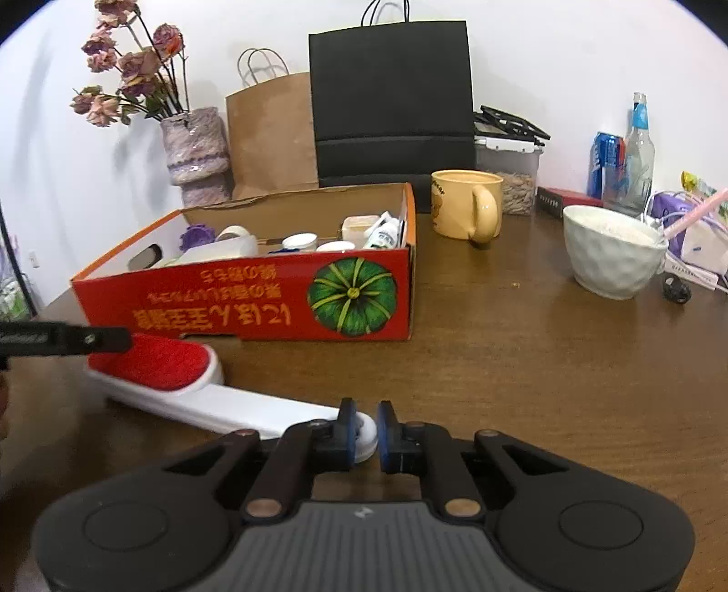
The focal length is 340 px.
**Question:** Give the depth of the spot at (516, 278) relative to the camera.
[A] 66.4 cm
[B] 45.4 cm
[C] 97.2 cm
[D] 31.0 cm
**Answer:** [D]

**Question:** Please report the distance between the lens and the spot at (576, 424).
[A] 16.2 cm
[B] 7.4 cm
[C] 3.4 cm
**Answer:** [A]

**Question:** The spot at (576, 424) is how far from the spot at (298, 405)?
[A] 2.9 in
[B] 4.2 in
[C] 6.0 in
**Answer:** [C]

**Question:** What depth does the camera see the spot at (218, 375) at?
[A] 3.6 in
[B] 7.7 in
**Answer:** [B]

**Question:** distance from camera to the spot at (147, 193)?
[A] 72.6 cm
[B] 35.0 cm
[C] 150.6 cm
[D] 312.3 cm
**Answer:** [A]

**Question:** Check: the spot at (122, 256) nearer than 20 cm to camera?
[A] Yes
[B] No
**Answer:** [B]

